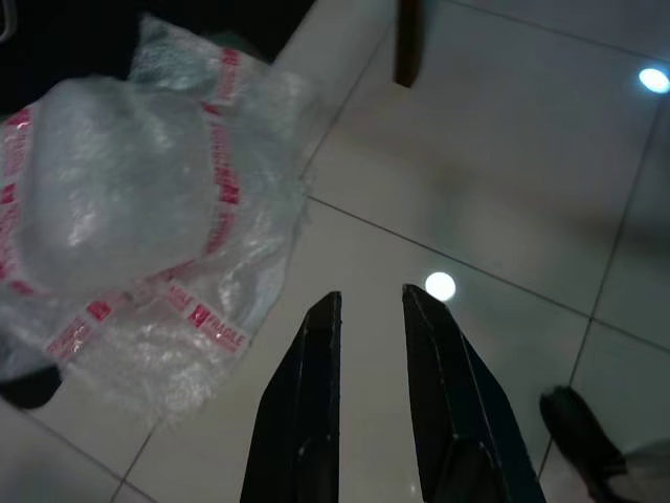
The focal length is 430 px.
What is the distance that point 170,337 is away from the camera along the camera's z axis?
2.268 feet

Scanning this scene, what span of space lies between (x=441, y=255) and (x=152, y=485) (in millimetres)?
615

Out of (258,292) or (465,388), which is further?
(258,292)

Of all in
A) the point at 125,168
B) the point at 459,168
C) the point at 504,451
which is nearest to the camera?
the point at 504,451

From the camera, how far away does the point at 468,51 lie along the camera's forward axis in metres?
0.89

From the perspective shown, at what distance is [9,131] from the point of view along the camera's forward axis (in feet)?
2.11

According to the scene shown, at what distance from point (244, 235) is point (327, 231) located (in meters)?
0.16

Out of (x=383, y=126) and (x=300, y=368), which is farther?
(x=383, y=126)

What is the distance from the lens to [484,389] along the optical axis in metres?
0.07

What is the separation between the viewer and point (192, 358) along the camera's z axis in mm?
693

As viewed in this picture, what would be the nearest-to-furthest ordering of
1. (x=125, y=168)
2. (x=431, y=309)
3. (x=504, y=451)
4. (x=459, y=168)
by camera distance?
(x=504, y=451) → (x=431, y=309) → (x=125, y=168) → (x=459, y=168)

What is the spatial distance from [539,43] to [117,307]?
37.84 inches

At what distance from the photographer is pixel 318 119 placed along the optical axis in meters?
0.86

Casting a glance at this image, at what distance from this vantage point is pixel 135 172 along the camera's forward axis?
1.933 ft

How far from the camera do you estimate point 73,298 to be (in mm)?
648

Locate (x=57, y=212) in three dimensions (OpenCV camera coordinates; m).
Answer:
(-0.383, -0.051, 0.575)

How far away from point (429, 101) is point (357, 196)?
0.846 feet

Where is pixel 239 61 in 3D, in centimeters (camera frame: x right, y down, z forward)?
(-19.7, -37.0, 83.6)

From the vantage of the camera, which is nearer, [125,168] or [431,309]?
[431,309]

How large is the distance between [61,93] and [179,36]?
0.34 metres

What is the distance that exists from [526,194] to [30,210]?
821 mm

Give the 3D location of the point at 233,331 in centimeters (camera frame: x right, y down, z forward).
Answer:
(-17.4, 13.5, 70.2)

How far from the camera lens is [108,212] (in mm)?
573
